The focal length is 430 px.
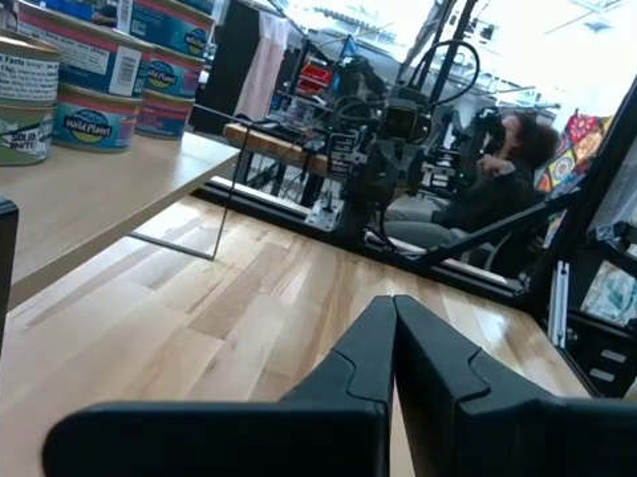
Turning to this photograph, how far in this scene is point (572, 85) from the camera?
13.237 ft

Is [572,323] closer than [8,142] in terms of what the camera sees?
No

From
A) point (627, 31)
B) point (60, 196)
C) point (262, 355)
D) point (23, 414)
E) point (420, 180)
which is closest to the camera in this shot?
point (60, 196)

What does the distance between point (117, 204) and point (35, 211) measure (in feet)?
0.148

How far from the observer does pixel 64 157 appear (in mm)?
310

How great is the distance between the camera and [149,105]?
425mm

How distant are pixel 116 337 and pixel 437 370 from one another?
369 millimetres

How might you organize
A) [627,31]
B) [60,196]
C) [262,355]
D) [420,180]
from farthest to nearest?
[627,31], [420,180], [262,355], [60,196]

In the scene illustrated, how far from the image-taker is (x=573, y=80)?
4027mm

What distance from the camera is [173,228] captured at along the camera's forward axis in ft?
2.058

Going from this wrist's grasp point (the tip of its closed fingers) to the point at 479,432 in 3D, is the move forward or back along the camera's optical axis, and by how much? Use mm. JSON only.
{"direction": "back", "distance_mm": 58}

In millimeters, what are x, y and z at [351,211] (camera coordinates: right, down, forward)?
(59, -48, 764)

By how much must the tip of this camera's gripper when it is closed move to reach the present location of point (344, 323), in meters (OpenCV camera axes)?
(0.012, 0.083, 0.407)

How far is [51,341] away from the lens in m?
0.351

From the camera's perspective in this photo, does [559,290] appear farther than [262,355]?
Yes

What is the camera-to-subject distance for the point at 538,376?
0.530 meters

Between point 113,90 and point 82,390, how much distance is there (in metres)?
0.214

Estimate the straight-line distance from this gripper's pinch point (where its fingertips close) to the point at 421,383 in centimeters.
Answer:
3.3

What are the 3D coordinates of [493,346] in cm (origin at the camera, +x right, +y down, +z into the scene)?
(24.3, 15.0, 57.5)

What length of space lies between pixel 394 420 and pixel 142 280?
0.297 meters

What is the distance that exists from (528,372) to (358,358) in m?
0.557

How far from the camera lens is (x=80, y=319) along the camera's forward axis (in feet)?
1.263

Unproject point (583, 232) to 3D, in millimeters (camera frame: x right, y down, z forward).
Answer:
(462, -11, 709)

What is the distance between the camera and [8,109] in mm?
246

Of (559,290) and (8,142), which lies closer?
(8,142)

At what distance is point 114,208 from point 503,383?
0.246 m

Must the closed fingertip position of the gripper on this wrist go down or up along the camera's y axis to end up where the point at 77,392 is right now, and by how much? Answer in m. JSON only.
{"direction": "down", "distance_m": 0.087}
